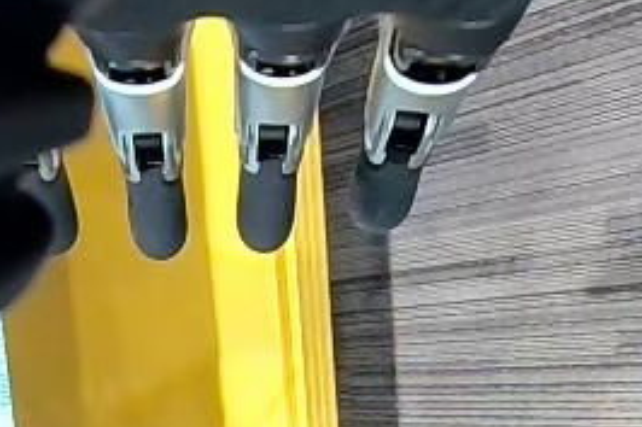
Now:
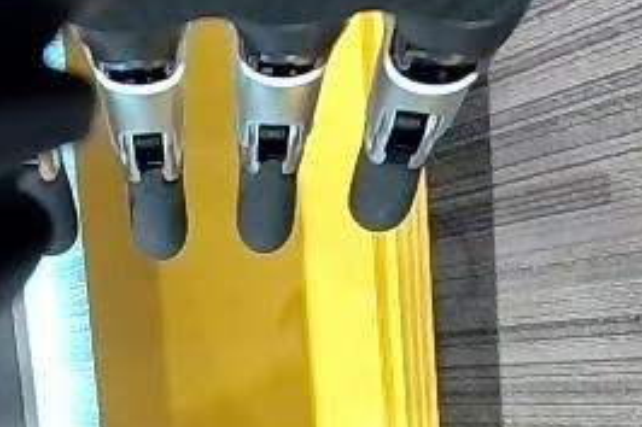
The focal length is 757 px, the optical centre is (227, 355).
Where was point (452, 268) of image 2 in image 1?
[348, 218]
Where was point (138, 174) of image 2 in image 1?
on the gripper
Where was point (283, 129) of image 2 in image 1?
on the gripper
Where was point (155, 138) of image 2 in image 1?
on the gripper
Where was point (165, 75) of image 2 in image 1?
on the gripper
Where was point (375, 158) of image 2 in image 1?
on the gripper
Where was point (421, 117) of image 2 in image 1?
on the gripper
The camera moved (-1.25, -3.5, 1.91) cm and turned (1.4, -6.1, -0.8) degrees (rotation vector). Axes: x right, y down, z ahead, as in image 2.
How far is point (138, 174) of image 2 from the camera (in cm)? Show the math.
In image 1: it moves with the camera, so can't triangulate
Estimated depth ≈ 16.5 cm
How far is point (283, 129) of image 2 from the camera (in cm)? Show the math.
In image 1: it moves with the camera, so can't triangulate
Estimated depth ≈ 15.4 cm
